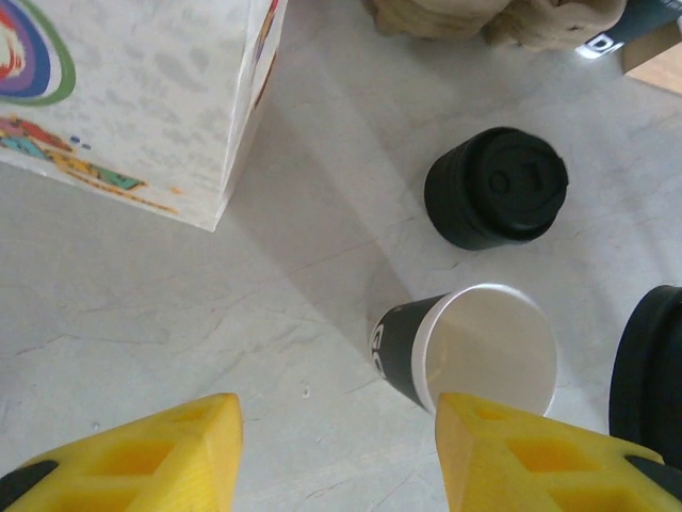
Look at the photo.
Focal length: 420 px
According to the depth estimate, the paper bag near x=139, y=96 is 12 cm from the camera.
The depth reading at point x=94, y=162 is 20 cm.
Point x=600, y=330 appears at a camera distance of 39 cm.
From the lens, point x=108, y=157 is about 19 cm away.
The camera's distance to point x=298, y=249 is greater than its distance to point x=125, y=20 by 23 cm.
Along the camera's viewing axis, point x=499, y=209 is 29 cm out.
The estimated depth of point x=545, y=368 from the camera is 24 cm.
